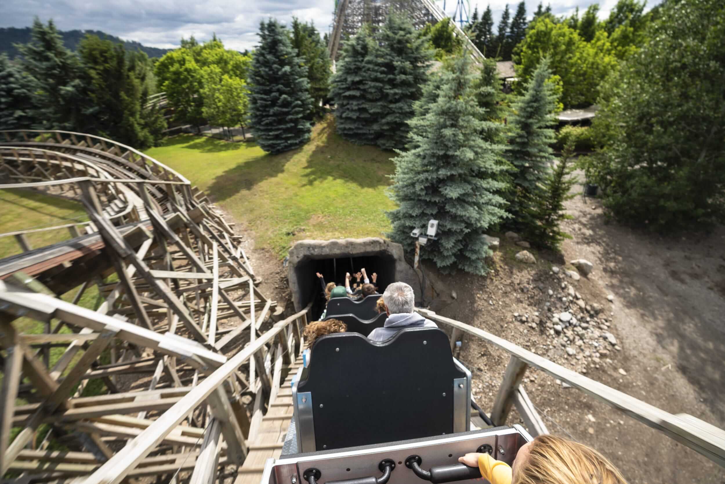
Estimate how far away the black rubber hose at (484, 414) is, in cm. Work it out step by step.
Endpoints: (470, 399), (494, 426)
Physical size ≈ 33.7 cm
Apparent size = √((494 - 470)² + (426 - 399)²) = 36 px
Focal length ≈ 300 px
Distance = focal length · physical size / apparent size = 300 · 33.7 / 36 = 280.8 cm
